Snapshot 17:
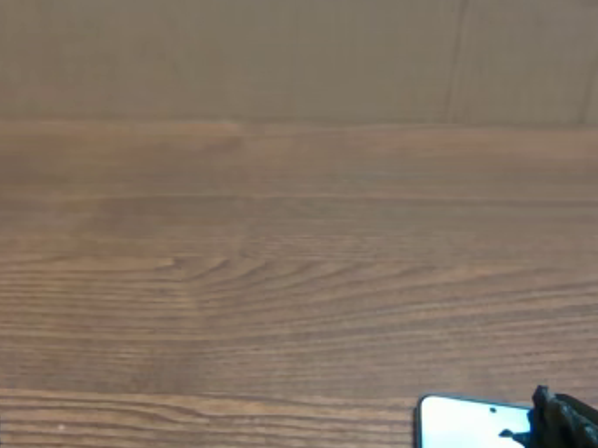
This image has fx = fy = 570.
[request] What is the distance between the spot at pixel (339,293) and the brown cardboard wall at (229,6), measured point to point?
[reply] 13.1 inches
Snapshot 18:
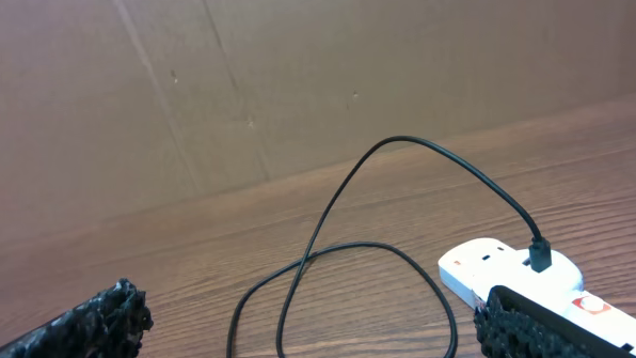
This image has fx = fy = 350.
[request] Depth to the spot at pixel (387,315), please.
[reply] 12.3 inches
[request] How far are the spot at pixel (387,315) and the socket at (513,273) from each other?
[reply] 4.6 inches
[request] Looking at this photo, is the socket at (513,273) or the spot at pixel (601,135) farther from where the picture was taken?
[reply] the spot at pixel (601,135)
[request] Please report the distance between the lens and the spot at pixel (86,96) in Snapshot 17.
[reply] 23.8 inches
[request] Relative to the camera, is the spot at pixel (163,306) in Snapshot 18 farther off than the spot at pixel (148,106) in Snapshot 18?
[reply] nope
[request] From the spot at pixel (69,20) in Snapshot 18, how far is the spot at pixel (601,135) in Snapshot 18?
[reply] 32.6 inches
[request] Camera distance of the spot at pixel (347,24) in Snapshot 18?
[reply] 21.2 inches
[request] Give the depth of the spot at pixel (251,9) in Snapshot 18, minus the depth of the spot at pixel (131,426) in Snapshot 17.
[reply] 10.0 inches
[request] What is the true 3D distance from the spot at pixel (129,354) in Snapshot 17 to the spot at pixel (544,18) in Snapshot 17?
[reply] 19.8 inches
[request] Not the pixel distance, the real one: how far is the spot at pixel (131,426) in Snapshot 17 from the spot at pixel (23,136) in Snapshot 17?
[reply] 15.7 inches
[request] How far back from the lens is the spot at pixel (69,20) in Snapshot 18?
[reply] 22.0 inches
